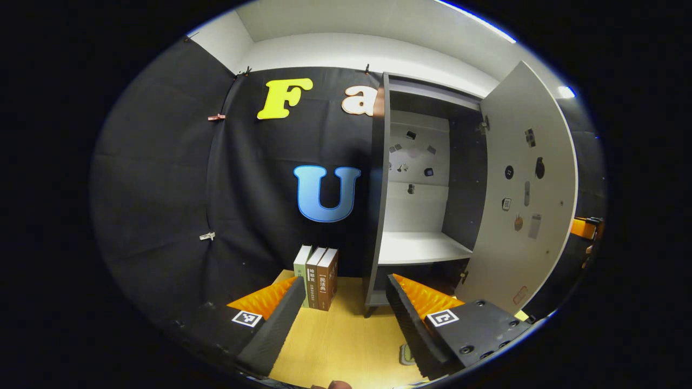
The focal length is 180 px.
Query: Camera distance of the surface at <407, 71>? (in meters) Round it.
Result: Estimated at 0.80 meters.
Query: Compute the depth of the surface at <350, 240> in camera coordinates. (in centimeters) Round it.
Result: The depth is 89 centimeters.
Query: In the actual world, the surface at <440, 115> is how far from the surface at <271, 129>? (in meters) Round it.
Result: That's roughly 0.85 meters.
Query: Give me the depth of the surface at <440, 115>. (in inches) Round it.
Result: The depth is 25 inches.
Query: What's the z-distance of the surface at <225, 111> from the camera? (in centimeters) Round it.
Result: The surface at <225, 111> sits about 72 centimeters away.
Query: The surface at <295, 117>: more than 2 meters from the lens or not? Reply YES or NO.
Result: NO
